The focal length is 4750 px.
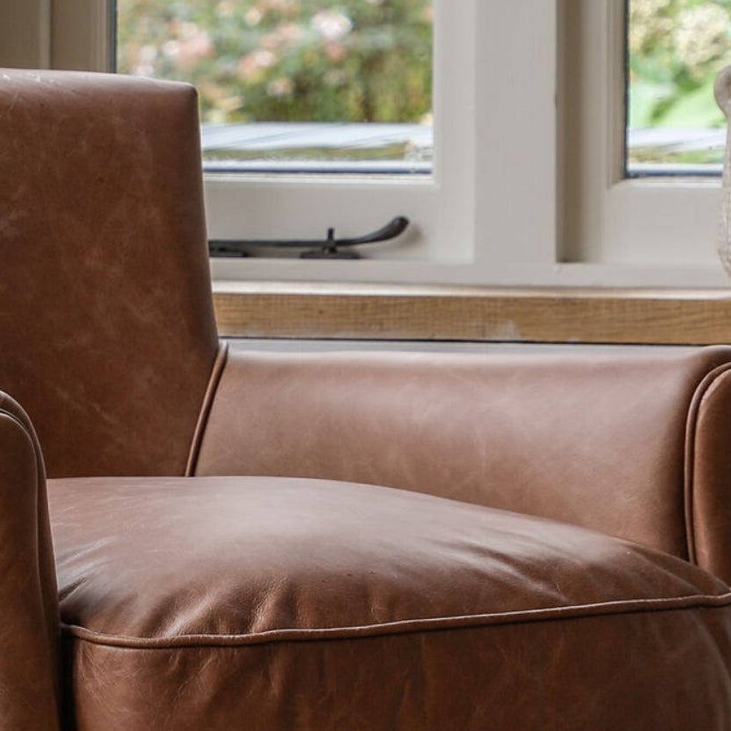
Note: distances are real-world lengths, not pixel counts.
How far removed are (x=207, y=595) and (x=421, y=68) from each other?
7.81 feet

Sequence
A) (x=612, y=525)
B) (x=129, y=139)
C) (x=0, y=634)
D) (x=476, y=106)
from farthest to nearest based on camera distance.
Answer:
1. (x=476, y=106)
2. (x=129, y=139)
3. (x=612, y=525)
4. (x=0, y=634)

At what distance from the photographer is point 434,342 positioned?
16.6 ft

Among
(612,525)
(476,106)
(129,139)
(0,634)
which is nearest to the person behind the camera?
(0,634)

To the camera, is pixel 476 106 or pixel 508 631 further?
pixel 476 106

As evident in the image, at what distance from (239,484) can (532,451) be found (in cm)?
25

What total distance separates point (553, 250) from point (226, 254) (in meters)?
0.38

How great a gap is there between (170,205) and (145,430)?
0.79 ft

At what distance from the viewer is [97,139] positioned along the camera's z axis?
4.57 meters

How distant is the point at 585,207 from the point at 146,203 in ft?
3.45

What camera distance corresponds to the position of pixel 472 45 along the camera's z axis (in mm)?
5510

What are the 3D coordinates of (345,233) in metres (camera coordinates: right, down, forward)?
(-0.02, -0.16, 5.59)

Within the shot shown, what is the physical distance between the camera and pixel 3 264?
4398mm

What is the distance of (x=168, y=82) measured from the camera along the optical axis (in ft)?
15.7

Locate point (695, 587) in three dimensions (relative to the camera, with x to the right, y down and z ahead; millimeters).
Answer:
(255, 171, 3675)

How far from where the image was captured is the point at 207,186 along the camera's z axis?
5.65m

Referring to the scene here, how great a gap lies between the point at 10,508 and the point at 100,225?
1.34 metres

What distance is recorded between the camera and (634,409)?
3896 millimetres

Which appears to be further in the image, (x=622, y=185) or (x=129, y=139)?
(x=622, y=185)

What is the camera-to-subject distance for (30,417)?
4.32m

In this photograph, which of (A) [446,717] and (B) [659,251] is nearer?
(A) [446,717]

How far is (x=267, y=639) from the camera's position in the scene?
3.28m

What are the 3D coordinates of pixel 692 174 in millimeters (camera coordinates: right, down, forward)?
(380, -222, 5561)
